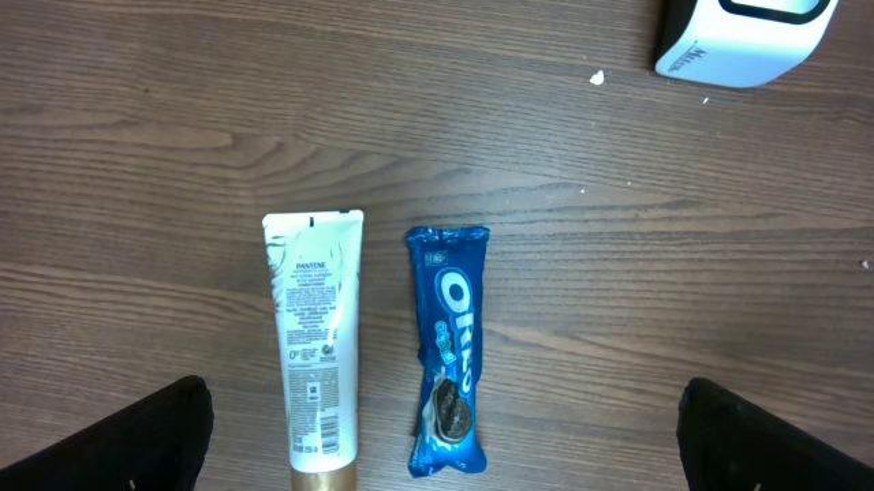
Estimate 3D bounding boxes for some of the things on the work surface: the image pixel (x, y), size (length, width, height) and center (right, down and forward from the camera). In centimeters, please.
1. blue Oreo cookie packet: [448, 265]; [18.5, 5.7, 4.1]; [0.9, 7.8, 33.7] cm

